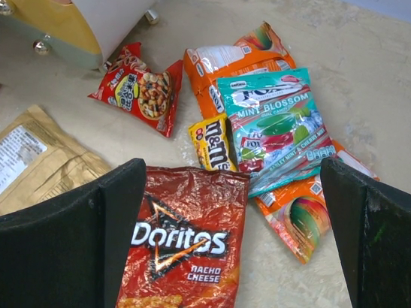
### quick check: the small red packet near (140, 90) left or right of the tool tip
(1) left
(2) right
(1)

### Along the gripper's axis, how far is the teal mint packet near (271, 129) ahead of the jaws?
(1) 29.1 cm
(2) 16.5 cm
(2)

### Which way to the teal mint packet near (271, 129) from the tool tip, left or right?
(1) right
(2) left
(1)

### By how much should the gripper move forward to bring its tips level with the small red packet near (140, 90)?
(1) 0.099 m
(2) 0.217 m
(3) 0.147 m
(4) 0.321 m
(2)

